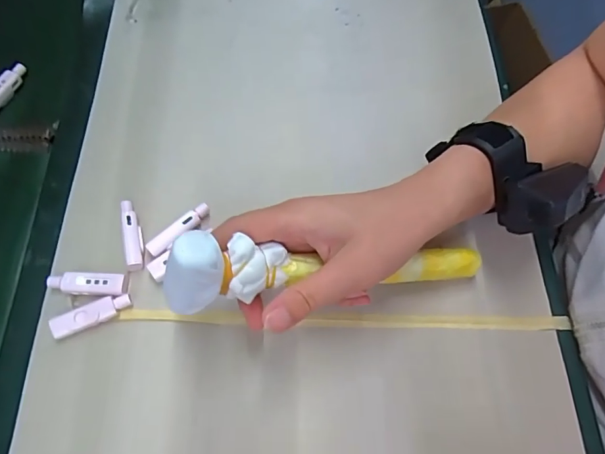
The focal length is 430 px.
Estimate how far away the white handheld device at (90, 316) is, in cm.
31.1
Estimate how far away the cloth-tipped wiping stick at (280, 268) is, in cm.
26.9
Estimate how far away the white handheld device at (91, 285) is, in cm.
32.1
